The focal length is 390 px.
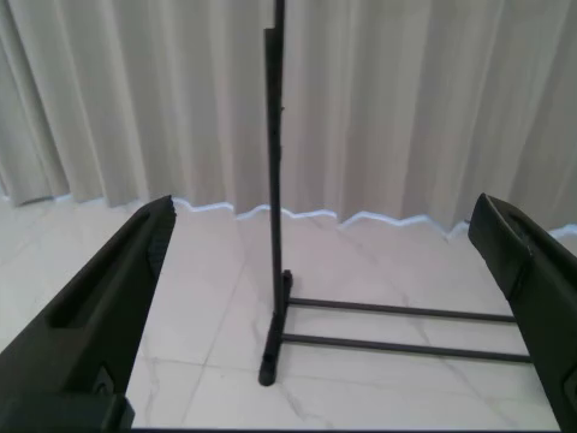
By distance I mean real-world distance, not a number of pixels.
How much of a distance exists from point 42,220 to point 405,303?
1386mm

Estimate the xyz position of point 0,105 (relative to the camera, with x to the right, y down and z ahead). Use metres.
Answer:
(-1.105, -0.427, 1.498)

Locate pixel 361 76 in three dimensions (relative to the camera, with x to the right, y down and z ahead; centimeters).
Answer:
(24.9, -47.7, 132.8)

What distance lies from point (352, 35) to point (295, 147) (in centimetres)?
43.4

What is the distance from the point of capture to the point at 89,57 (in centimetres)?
138.6

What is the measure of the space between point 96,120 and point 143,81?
0.250m

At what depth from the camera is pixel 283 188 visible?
1.592m

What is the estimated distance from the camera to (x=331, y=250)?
1.398 metres

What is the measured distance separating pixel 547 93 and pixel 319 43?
0.764m

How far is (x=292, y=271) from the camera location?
1296 millimetres

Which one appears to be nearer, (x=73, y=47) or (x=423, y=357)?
(x=423, y=357)

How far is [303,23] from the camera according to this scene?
4.164 ft

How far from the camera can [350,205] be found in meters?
1.550

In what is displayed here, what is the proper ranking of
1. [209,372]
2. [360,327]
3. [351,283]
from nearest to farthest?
1. [209,372]
2. [360,327]
3. [351,283]

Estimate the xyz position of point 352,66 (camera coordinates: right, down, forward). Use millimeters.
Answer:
(216, -500, 1302)

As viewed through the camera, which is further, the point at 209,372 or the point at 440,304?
the point at 440,304

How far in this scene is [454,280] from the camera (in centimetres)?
125.6

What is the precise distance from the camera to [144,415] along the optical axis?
832 millimetres

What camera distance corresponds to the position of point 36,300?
114.2cm

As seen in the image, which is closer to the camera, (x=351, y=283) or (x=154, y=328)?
(x=154, y=328)

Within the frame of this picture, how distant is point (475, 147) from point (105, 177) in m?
1.422

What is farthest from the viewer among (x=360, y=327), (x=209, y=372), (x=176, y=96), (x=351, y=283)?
(x=176, y=96)

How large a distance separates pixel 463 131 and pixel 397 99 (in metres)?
0.255
